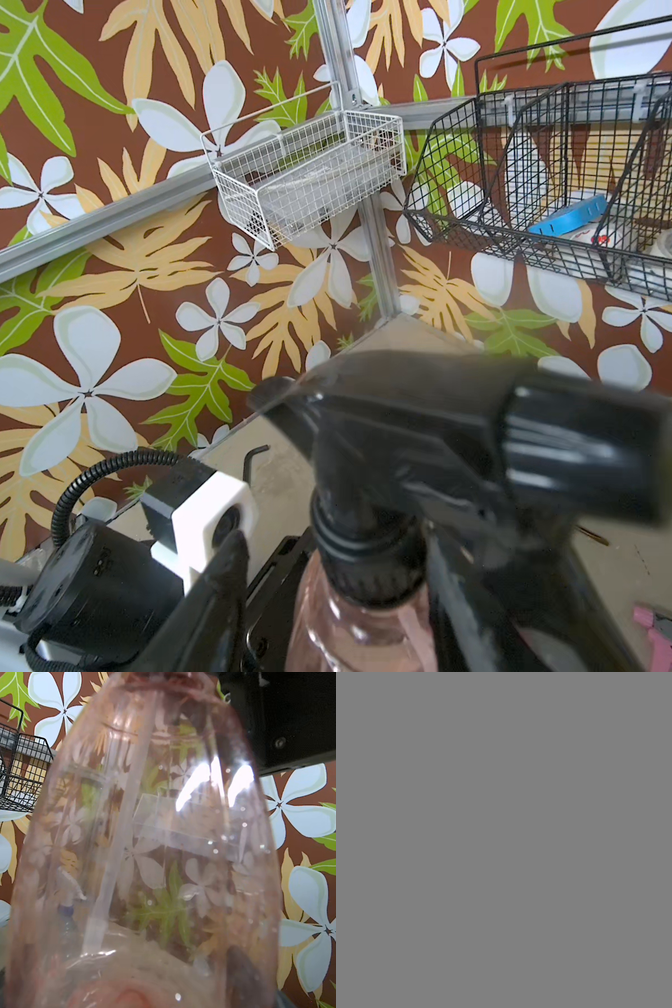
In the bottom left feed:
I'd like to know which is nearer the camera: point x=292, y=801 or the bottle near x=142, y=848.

the bottle near x=142, y=848

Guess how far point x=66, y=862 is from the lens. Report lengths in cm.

6.4 cm

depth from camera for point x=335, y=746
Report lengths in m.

0.122 m

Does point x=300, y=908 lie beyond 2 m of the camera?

no

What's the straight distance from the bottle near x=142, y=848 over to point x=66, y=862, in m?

0.020 m

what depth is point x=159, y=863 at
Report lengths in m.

0.066 m

